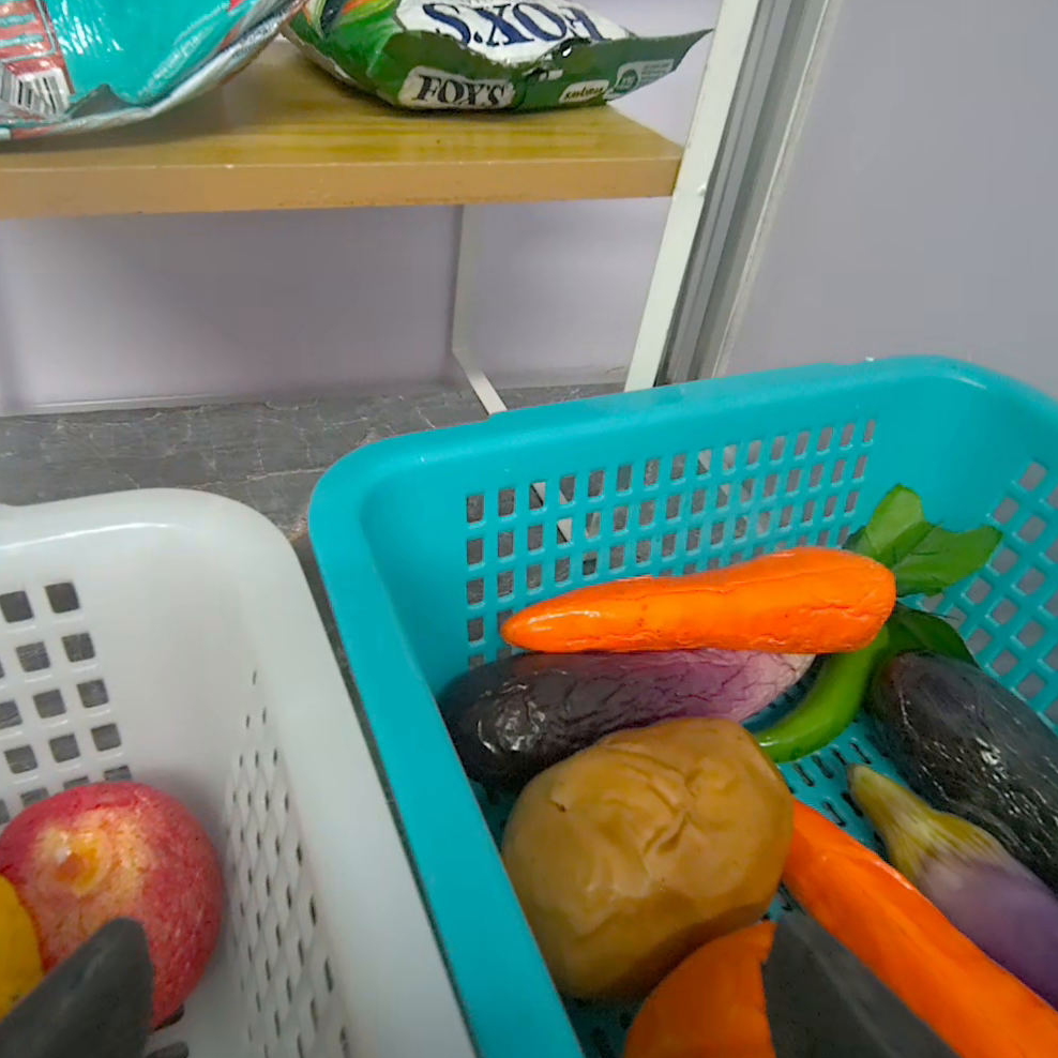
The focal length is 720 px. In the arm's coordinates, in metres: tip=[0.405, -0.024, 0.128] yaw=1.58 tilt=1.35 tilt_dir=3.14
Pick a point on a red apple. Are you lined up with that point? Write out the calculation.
Red apple: pixel (105, 851)
Going straight down, the gripper lands at: (443, 1007)
Offset right in the picture ≈ -0.077 m
Offset up in the picture ≈ 0.048 m
Picture right, in the arm's axes = (cos(yaw), sin(yaw)) = (cos(1.58), sin(1.58)) = (-0.009, 1.000)
Picture up, in the arm's axes = (-sin(yaw), cos(yaw)) = (-1.000, -0.009)
Move = offset right × picture right + offset up × picture up = -0.077 × (-0.009, 1.000) + 0.048 × (-1.000, -0.009) = (-0.047, -0.077) m
Target = tip + move = (0.405, -0.024) + (-0.047, -0.077) = (0.358, -0.101) m
Distance to move = √((-0.047)² + (-0.077)²) = 0.090 m
Lined up (within 0.02 m)? 0.090 ≥ 0.02, so no
